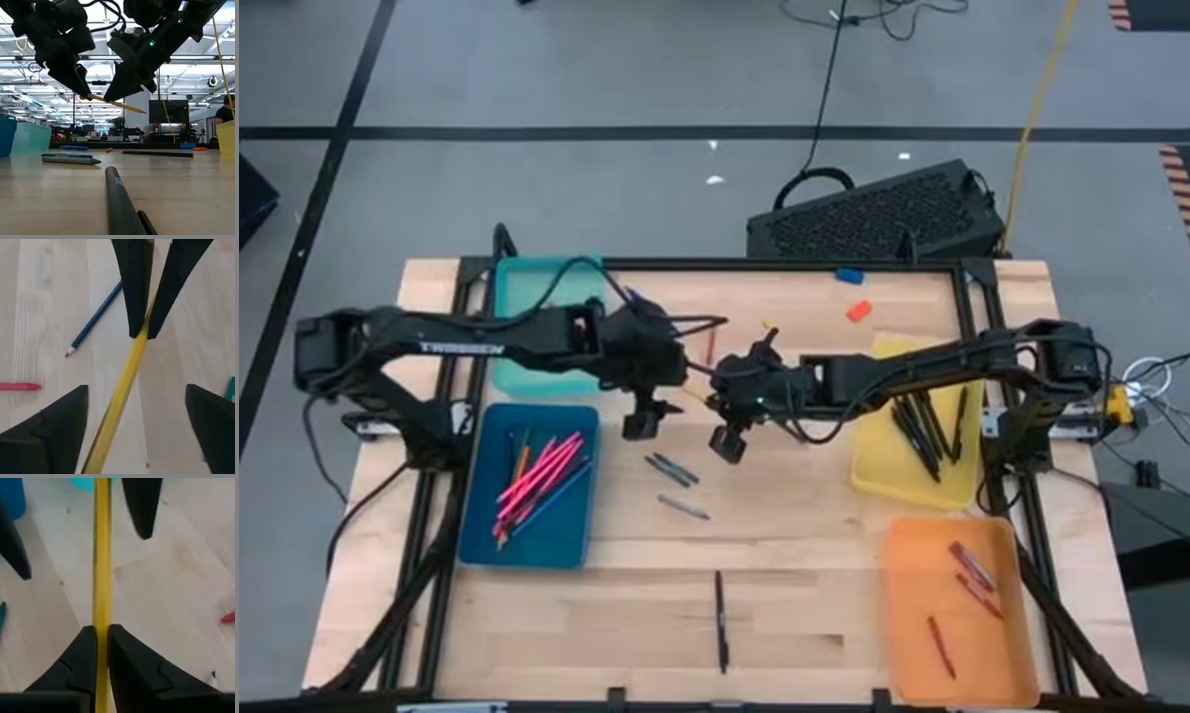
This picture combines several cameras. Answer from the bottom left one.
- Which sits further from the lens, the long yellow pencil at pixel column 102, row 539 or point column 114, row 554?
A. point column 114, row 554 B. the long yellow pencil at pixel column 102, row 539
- A.
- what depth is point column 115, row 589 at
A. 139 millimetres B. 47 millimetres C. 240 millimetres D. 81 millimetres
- C.
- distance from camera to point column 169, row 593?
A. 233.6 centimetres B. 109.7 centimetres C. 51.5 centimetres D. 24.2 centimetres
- D.
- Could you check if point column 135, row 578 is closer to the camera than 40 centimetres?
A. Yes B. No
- A.
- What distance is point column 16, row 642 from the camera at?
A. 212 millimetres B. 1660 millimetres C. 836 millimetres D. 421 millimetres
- A.
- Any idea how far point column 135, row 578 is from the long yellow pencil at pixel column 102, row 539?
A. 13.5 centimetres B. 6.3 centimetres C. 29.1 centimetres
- A.
